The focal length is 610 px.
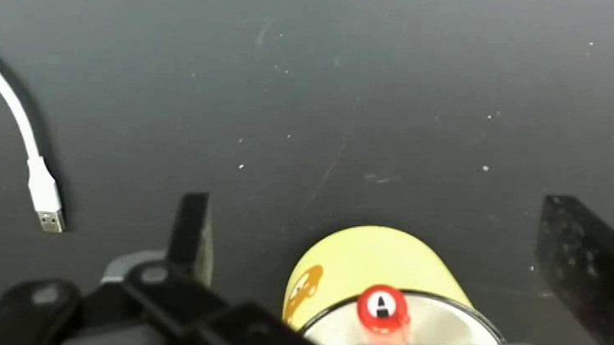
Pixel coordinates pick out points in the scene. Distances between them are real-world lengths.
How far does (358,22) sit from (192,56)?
81mm

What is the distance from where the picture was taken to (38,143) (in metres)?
0.30

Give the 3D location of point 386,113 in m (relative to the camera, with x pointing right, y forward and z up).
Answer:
(0.038, 0.300, 0.029)

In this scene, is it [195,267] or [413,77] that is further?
[413,77]

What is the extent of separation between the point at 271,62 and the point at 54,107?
0.362 feet

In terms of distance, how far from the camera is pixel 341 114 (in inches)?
11.80

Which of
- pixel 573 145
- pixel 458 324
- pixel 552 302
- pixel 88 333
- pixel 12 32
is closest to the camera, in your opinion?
pixel 88 333

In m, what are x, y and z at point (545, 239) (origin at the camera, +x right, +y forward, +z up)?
(0.061, 0.164, -0.017)

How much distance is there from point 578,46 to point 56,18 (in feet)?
0.81

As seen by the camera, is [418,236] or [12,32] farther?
[418,236]

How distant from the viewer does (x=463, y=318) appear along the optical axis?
23.3 cm

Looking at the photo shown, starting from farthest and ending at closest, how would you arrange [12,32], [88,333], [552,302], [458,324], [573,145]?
[552,302], [573,145], [12,32], [458,324], [88,333]

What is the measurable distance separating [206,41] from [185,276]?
19.3 centimetres

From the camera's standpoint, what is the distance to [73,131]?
298mm

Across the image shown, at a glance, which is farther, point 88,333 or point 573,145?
point 573,145

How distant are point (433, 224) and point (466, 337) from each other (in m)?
0.09

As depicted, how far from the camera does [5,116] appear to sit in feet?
0.97

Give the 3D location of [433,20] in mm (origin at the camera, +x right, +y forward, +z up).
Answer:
(59, 289, 72)

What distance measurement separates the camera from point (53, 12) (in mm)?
282

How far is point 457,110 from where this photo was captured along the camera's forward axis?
0.30m

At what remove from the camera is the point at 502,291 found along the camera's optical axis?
0.33 meters

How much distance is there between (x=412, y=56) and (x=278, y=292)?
0.14m

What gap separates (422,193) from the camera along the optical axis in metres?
0.31
